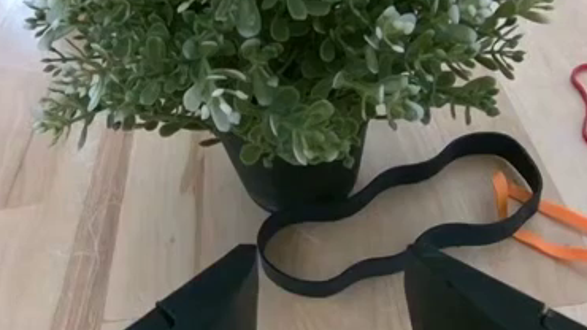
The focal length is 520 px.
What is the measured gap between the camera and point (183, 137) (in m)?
0.321

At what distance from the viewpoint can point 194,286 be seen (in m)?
0.082

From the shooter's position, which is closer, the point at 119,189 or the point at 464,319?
the point at 464,319

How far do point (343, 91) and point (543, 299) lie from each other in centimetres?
14.8

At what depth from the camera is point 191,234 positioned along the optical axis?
0.888 feet

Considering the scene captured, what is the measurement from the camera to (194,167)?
0.302 metres

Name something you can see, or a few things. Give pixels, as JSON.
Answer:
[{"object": "dark band", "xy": [395, 224]}]

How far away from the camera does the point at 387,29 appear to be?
0.452 feet

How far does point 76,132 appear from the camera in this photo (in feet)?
1.096

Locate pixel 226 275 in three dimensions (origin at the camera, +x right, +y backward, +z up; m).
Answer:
(-0.012, -0.087, -0.019)

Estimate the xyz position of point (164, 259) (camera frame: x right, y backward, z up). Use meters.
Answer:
(-0.067, -0.262, -0.049)

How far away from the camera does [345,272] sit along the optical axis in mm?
237

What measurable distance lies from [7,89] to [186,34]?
295 millimetres

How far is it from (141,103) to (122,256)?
137 millimetres

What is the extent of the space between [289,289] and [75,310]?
106mm

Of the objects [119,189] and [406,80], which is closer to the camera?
[406,80]

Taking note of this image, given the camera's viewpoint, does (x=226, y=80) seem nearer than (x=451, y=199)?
Yes

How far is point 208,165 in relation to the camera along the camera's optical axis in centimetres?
30.2
